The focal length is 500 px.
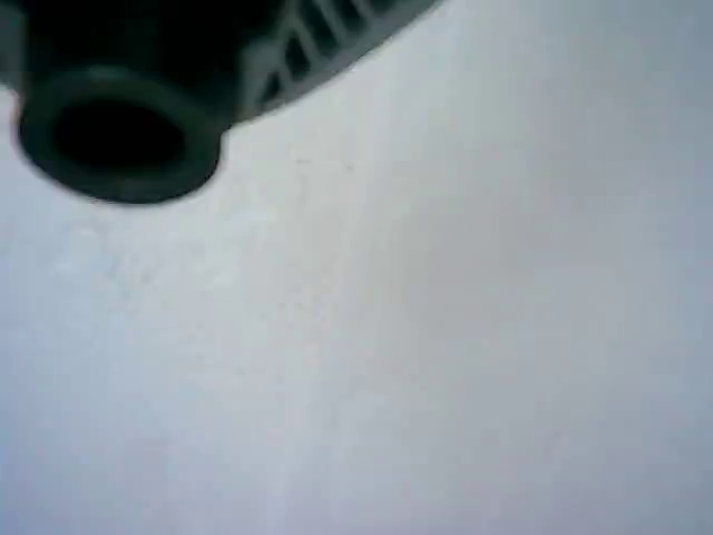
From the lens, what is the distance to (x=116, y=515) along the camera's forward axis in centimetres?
28.1

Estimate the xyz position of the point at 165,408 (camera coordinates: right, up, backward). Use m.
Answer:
(-0.120, -0.083, -0.298)

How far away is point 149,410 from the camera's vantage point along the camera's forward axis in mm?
297

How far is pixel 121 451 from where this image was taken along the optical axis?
29.0cm

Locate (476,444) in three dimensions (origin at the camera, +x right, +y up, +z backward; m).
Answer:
(0.064, -0.105, -0.300)

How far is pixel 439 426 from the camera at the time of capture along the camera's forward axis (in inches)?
11.88

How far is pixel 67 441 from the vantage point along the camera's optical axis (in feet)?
0.95

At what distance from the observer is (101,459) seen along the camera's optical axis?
0.29m

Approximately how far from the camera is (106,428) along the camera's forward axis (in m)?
0.29

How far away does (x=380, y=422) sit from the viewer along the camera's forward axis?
30.1 centimetres
